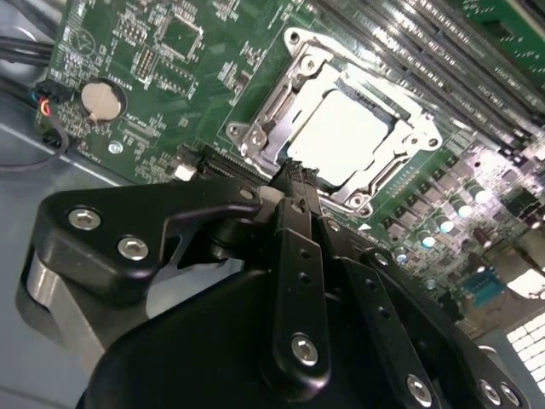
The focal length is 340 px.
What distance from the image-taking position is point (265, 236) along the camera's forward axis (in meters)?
0.112

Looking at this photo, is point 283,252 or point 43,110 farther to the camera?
point 43,110

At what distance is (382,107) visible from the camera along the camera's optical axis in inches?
6.71

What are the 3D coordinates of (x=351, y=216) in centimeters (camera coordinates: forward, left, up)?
(21.3, -5.1, -0.8)

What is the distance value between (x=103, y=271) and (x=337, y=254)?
2.69 inches

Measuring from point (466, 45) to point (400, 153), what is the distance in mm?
59

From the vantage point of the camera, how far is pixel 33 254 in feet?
0.229

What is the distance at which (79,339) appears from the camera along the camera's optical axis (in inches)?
2.58

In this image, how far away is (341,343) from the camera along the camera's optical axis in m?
0.077

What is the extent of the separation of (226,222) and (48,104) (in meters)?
0.123

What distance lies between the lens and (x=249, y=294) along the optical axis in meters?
0.079

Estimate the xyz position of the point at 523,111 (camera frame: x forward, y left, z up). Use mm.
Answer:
(170, -129, 47)

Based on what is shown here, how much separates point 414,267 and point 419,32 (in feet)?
0.497

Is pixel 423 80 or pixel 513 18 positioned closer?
pixel 513 18

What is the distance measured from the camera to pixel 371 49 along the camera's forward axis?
0.159 meters

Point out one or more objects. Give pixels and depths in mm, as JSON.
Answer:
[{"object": "cpu", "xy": [345, 137], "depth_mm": 177}]

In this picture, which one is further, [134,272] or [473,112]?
[473,112]

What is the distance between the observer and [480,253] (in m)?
0.226
